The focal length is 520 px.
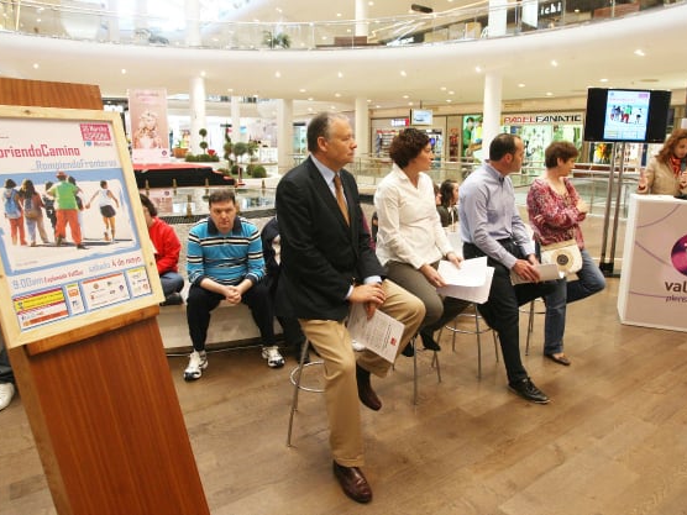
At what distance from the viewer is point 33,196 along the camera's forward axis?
1.30 m

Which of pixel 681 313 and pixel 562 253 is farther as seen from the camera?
pixel 681 313

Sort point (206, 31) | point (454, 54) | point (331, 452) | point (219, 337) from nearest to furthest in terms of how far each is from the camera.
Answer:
1. point (331, 452)
2. point (219, 337)
3. point (454, 54)
4. point (206, 31)

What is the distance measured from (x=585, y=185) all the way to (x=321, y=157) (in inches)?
400

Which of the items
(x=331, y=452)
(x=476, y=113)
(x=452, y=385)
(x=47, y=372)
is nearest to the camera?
(x=47, y=372)

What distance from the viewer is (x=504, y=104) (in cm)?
2008

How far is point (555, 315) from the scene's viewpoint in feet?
11.5

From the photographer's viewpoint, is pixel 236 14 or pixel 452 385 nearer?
pixel 452 385

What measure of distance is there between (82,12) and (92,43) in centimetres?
89

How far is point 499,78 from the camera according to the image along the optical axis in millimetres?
13289

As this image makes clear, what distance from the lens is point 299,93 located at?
769 inches

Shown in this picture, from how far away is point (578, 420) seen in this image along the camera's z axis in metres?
2.76

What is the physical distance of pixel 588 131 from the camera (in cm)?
522

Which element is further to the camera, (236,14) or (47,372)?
(236,14)

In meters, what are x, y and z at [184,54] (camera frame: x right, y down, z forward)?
(-4.24, -5.43, 13.91)

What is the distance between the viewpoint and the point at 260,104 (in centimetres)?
2818

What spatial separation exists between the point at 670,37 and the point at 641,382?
8509 mm

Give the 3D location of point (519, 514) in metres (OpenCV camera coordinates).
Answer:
(0.70, 1.02, 2.03)

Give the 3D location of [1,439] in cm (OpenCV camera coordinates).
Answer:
(-170, 91, 261)

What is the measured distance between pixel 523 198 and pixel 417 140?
35.6 ft

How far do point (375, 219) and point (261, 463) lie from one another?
9.22 feet

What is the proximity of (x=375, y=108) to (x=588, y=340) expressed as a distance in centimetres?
2293

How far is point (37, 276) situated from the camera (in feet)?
4.21
